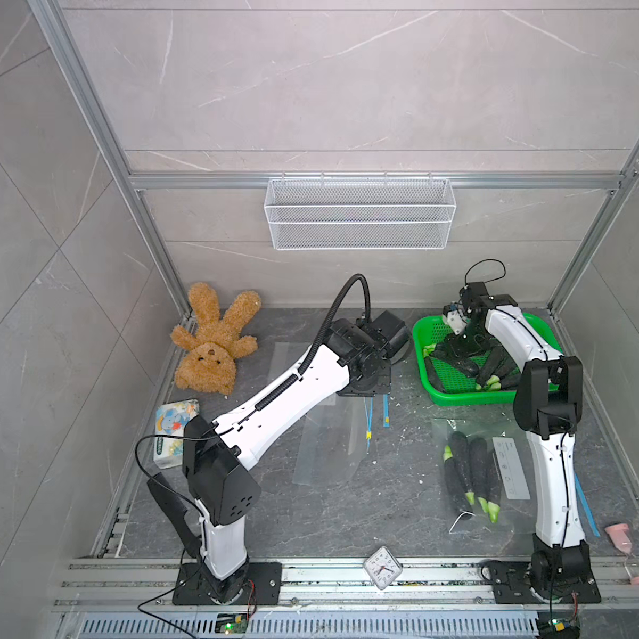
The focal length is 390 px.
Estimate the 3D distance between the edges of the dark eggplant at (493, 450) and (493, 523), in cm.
15.2
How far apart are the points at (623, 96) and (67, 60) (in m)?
1.116
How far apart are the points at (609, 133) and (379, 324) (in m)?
0.736
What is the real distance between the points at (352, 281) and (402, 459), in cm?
49.9
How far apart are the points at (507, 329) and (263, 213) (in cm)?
57.7
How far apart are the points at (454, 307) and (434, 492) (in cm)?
45.7
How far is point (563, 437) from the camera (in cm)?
65.3
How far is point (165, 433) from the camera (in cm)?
89.7
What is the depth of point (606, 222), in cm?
101.2
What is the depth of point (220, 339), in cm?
104.3
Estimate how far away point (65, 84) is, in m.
0.761
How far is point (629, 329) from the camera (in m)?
0.967
